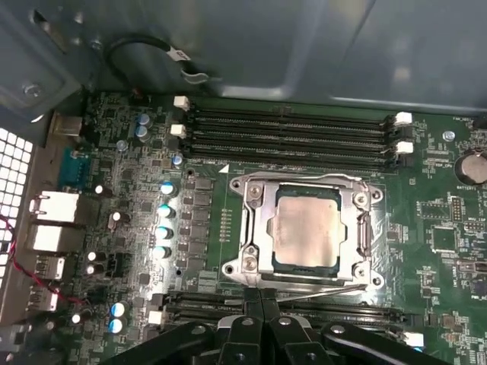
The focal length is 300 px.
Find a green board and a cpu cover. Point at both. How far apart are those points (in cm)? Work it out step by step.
Green board: pixel (448, 204), depth ≈ 20.1 cm
Cpu cover: pixel (259, 227), depth ≈ 19.2 cm
Offset across the image ≈ 12.9 cm
Depth offset = 20.1 - 19.2 = 0.9 cm
Distance = sqrt(offset across the image^2 + depth offset^2) = sqrt(12.9^2 + 0.9^2) = 12.9 cm
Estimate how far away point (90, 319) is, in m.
0.186
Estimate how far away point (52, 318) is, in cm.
17.9
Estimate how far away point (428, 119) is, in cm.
21.4
